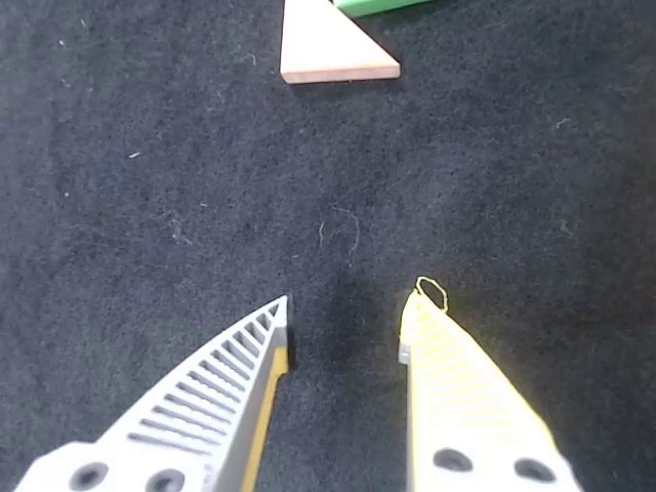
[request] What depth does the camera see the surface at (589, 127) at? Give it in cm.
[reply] 13.1cm.
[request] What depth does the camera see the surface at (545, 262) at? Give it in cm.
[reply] 13.1cm.
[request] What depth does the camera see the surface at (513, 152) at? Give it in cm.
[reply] 13.5cm.
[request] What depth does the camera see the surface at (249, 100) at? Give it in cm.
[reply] 15.7cm.
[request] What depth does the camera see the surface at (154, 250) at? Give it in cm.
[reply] 16.1cm.
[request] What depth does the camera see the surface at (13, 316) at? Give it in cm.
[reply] 17.3cm.
